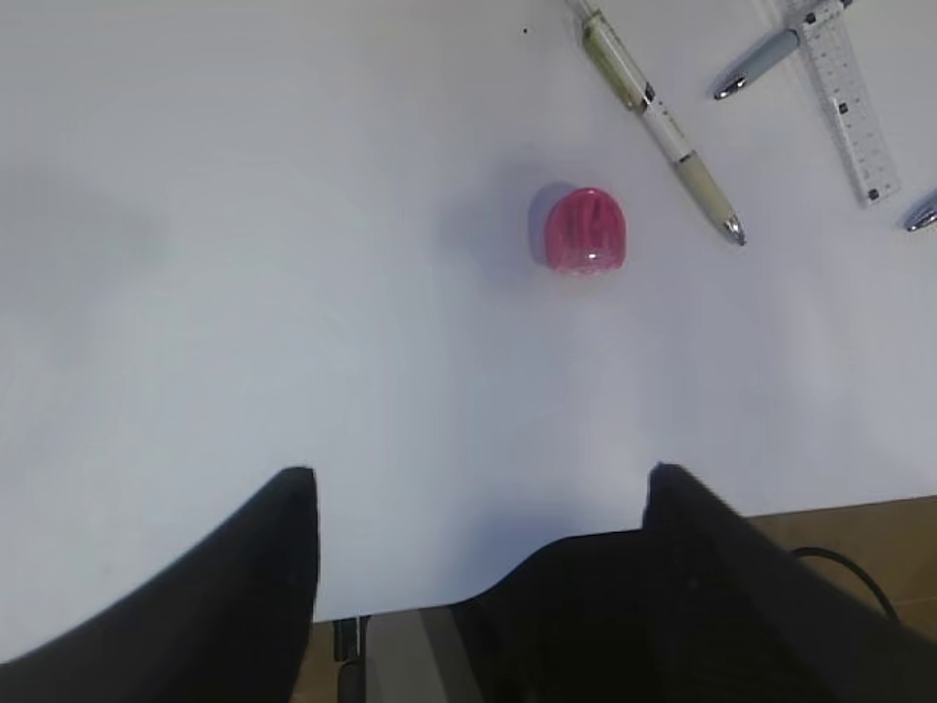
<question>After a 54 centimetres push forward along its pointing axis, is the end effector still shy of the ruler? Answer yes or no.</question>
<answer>No</answer>
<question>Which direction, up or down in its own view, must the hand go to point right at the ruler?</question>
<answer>Up</answer>
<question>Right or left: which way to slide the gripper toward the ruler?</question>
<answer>Right</answer>
